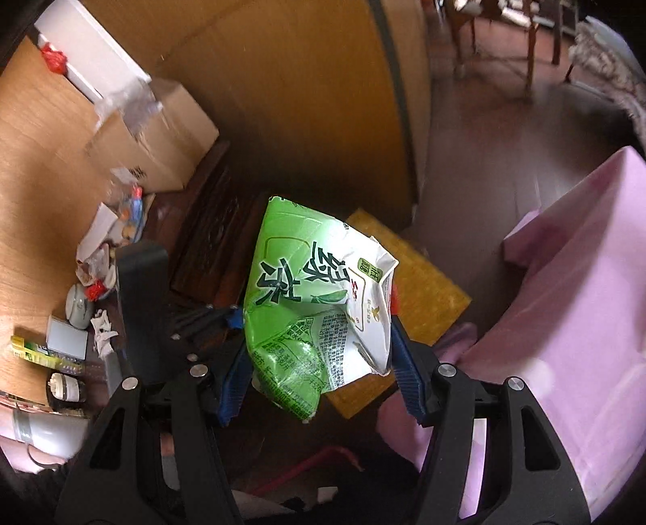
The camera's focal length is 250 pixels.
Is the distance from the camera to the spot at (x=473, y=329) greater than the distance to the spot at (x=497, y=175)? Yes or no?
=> No.
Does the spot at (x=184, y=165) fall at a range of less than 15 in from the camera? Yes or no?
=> No.
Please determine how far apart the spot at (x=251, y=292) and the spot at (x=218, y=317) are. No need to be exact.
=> Approximately 5 in.
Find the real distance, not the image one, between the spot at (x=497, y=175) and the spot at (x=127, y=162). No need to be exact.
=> Estimated: 44 in.
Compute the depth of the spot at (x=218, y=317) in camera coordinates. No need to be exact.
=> The depth is 8 in.
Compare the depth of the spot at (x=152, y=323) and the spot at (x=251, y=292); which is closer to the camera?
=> The spot at (x=251, y=292) is closer to the camera.
